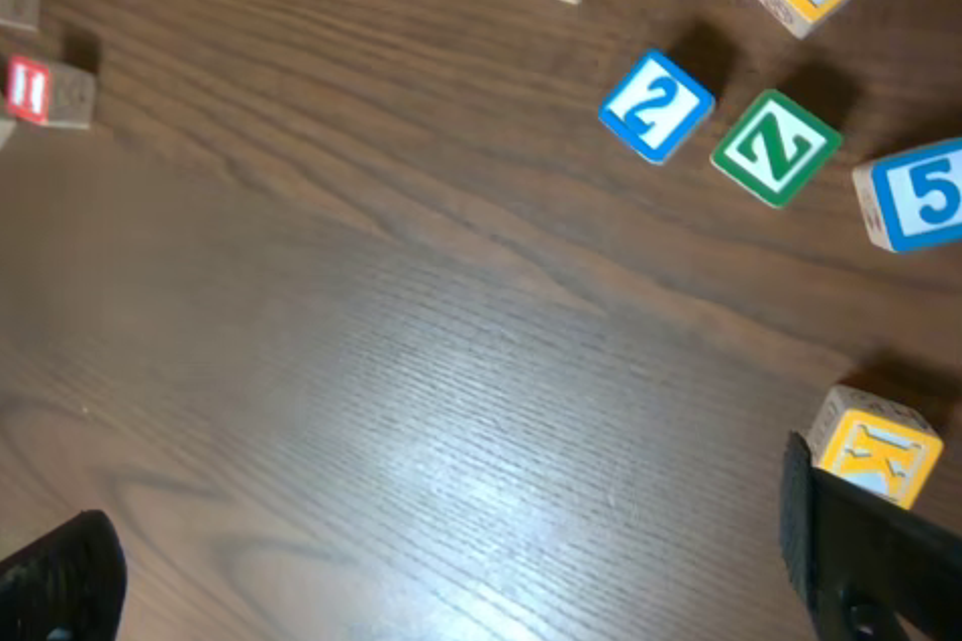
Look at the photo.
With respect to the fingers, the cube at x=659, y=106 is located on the right.
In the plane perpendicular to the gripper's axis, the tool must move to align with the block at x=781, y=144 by twelve centimetres right and three centimetres up.
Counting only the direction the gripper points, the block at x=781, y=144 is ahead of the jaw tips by fifteen centimetres.
